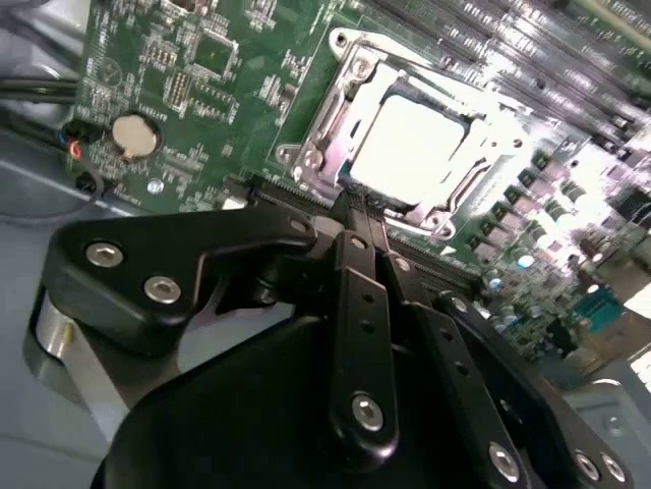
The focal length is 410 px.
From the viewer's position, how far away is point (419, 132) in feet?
0.583

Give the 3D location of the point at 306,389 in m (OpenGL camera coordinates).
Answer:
(-0.003, -0.026, -0.070)

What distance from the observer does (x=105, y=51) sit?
0.171m

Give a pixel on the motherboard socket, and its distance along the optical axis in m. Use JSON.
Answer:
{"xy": [304, 153], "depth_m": 0.189}

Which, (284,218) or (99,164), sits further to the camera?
(99,164)

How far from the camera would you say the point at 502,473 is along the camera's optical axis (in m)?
0.062

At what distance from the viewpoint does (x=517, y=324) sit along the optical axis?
0.251 meters

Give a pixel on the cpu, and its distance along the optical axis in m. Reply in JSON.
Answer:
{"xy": [412, 142], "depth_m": 0.180}

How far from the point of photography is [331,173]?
192 mm

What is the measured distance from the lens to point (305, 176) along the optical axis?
0.195 m

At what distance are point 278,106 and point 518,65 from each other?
0.340ft

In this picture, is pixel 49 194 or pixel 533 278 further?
pixel 533 278

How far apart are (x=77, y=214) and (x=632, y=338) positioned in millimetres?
293

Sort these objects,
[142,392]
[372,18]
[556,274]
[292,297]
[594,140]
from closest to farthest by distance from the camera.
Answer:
[142,392] < [292,297] < [372,18] < [594,140] < [556,274]

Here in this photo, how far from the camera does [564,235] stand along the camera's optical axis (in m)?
0.215

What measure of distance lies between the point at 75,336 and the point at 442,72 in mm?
163

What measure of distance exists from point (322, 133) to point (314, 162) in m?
0.015

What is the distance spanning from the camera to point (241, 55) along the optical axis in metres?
0.170

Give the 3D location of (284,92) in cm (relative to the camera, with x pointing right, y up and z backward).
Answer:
(-1.7, 6.6, -17.7)
